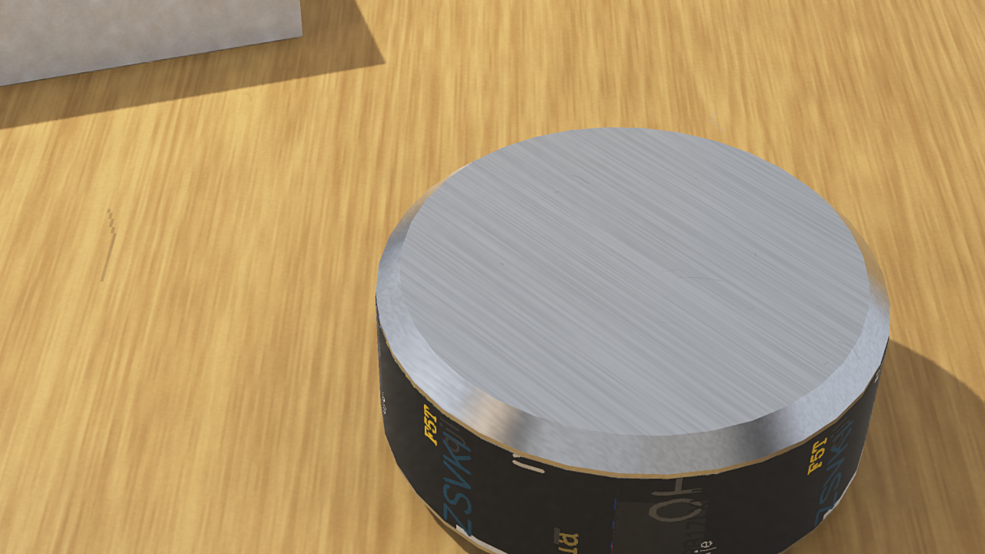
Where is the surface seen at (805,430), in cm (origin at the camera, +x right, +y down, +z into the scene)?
(4.7, 2.3, 24.9)

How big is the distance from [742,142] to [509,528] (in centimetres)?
13.0

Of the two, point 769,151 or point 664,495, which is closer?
point 664,495

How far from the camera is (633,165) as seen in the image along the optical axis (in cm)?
29.2

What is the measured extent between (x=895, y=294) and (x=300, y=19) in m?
0.151

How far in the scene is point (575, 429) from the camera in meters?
0.244

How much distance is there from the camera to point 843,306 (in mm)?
265

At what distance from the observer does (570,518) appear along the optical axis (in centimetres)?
25.1

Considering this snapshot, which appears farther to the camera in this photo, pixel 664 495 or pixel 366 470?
pixel 366 470

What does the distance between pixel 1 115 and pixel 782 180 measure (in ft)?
0.574

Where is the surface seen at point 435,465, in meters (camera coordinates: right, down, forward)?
(-0.009, 0.030, 0.263)

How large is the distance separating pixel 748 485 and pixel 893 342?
0.242 feet

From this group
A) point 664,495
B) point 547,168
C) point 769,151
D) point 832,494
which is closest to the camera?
point 664,495

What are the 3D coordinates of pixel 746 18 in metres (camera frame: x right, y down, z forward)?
(0.060, -0.062, 0.394)

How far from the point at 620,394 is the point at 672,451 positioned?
12mm

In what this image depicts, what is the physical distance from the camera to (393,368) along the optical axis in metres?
0.263

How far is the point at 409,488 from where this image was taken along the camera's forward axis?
0.922 ft

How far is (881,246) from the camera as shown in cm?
33.1

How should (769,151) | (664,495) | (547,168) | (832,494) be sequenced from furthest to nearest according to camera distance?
(769,151), (547,168), (832,494), (664,495)

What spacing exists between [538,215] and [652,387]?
4.4 centimetres

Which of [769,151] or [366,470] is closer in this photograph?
[366,470]

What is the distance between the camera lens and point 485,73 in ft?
1.231

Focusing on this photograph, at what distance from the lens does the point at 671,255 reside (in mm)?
274
